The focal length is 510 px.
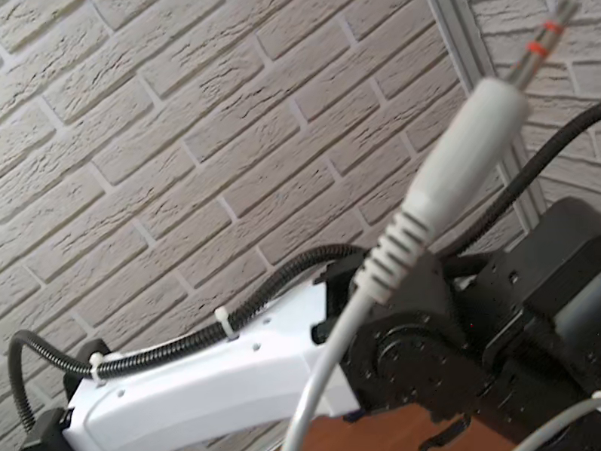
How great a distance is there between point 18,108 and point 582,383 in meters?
0.653

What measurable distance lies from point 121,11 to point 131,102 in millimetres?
102

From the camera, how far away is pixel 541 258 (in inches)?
10.48

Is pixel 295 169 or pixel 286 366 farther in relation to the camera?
pixel 295 169

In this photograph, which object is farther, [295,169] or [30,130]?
[295,169]

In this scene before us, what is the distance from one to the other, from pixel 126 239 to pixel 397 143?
1.383 feet

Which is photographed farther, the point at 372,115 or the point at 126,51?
the point at 372,115

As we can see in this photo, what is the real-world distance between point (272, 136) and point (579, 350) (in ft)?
1.738

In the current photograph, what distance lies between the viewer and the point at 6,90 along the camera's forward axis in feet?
2.035

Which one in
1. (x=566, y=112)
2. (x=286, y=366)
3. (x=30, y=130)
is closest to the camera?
(x=286, y=366)

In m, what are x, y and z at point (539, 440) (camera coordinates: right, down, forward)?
(0.128, 0.109, 0.277)

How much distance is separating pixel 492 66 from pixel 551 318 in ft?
1.950

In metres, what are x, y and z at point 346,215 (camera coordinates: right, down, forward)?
(0.068, -0.013, 0.793)

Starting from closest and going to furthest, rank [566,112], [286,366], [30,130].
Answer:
[286,366], [30,130], [566,112]

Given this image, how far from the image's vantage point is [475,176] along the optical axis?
0.087 meters

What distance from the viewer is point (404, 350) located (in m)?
0.251

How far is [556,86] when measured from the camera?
0.689 metres

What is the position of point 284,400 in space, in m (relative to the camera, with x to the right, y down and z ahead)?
(-0.010, 0.091, 0.278)

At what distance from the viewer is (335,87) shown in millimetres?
738

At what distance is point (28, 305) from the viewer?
2.272ft

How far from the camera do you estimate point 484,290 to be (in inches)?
11.23

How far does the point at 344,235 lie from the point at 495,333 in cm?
53.8

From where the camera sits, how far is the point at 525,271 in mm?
270
